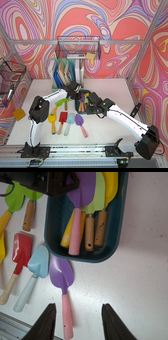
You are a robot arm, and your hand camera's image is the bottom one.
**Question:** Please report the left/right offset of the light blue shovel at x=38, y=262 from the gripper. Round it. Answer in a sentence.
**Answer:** The side offset from the fingertips to the light blue shovel at x=38, y=262 works out to 13 cm to the left.

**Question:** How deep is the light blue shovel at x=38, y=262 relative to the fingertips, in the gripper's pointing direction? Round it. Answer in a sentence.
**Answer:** The along-axis distance from the fingertips to the light blue shovel at x=38, y=262 works out to 19 cm.

